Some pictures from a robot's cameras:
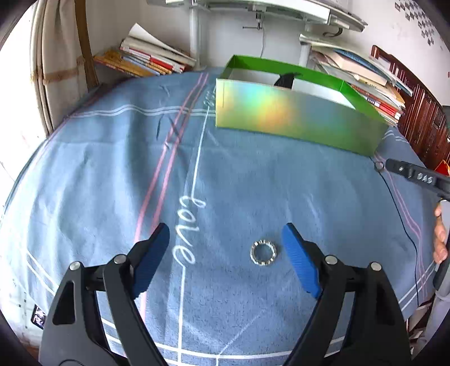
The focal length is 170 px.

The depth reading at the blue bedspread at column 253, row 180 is 18.2 centimetres.
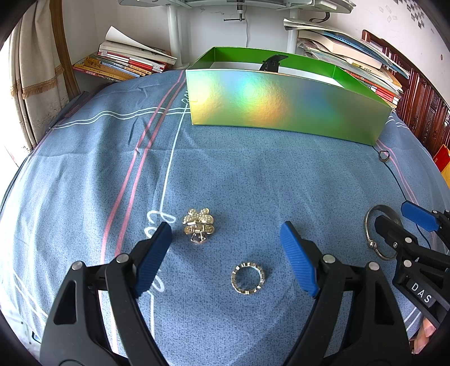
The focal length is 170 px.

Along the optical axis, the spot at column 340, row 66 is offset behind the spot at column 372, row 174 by 10.0 centimetres.
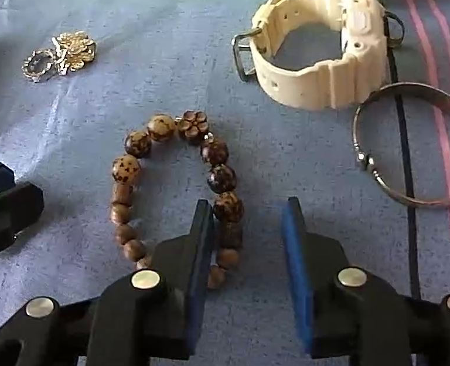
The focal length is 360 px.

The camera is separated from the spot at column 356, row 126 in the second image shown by 17.3 centimetres.
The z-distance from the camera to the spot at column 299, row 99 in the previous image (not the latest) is 16.3 centimetres.
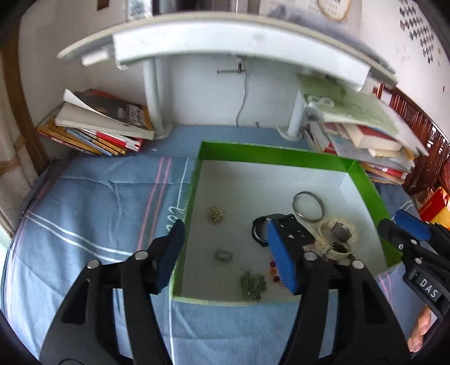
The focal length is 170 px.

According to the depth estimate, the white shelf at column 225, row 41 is 10.3 centimetres from the camera.
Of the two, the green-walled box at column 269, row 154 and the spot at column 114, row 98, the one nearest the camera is the green-walled box at column 269, row 154.
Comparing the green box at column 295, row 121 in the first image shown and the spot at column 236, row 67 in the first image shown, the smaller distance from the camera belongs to the green box at column 295, row 121 in the first image shown.
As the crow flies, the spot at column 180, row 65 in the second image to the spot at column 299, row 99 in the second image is 42.1 centimetres.
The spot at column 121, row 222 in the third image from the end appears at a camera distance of 12.2 centimetres.
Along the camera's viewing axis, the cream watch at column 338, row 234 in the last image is 19.9 centimetres out.
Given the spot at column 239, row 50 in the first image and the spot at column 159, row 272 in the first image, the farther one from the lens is the spot at column 239, row 50 in the first image.
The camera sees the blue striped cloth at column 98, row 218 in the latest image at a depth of 21.3 centimetres.
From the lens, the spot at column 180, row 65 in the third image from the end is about 42.5 centimetres away.
